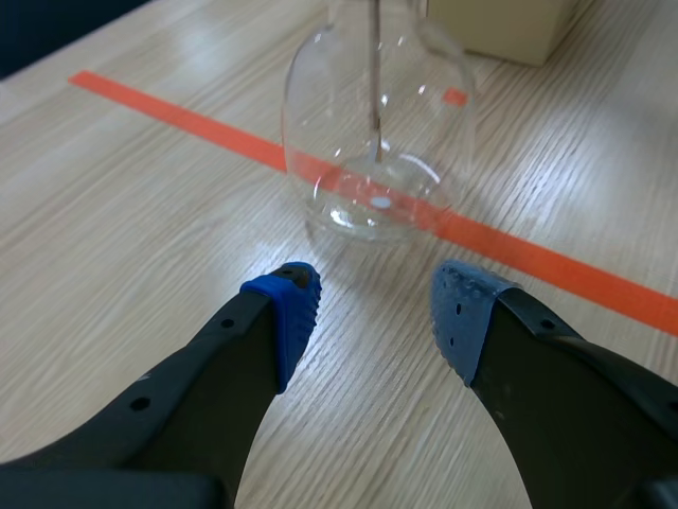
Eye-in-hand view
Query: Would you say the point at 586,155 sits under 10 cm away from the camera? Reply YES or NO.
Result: NO.
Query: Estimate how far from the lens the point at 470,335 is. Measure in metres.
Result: About 0.123 m.
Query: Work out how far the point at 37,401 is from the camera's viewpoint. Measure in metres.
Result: About 0.188 m.
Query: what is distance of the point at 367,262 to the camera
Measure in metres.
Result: About 0.215 m.
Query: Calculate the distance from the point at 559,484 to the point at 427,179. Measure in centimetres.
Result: About 18.2 cm.
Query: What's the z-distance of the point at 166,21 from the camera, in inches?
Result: About 16.7 in.
